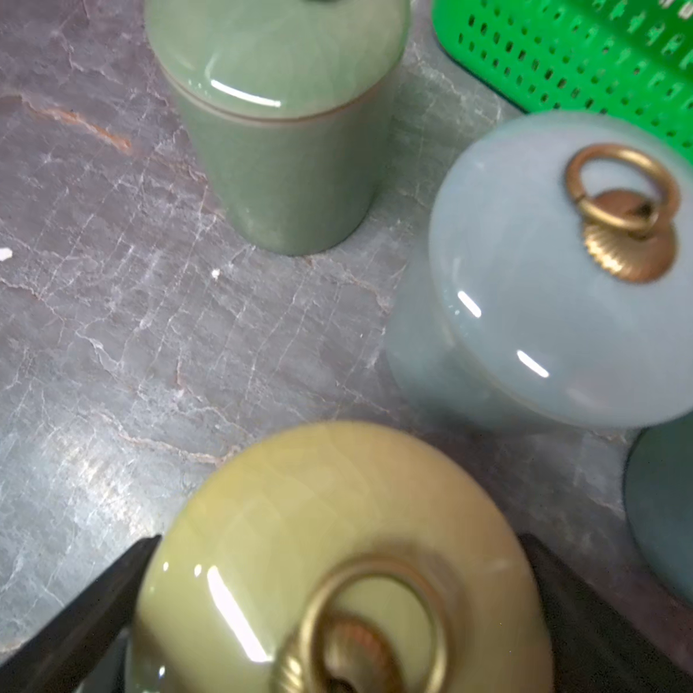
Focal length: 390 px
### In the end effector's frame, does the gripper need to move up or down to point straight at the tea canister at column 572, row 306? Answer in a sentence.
Shift up.

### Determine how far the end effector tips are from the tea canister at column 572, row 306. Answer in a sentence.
I'd put it at 79 millimeters.

